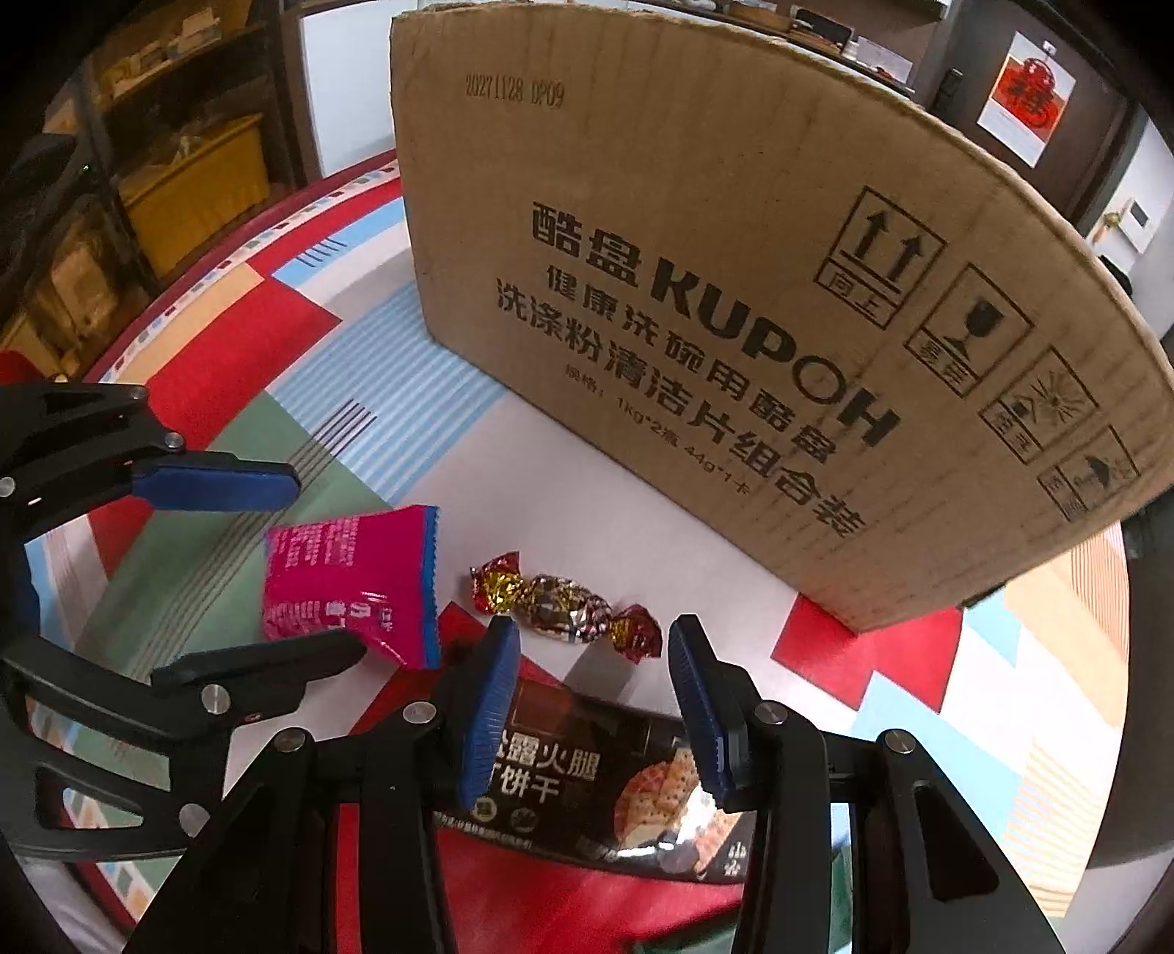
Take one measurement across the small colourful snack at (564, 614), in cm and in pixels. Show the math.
True size ≈ 1.8 cm
Edges: (557, 636), (576, 582)
Size in the image = sqrt((576 - 557)^2 + (636 - 582)^2) = 57 px
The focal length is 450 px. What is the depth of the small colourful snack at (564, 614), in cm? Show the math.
Distance = focal length * true size / size in the image = 450 * 1.8 / 57 = 14.2 cm
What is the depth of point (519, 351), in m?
0.157
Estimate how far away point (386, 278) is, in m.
0.217
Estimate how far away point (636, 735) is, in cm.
12.1
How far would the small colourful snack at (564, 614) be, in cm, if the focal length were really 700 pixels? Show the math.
Distance = focal length * true size / size in the image = 700 * 1.8 / 57 = 22.1 cm
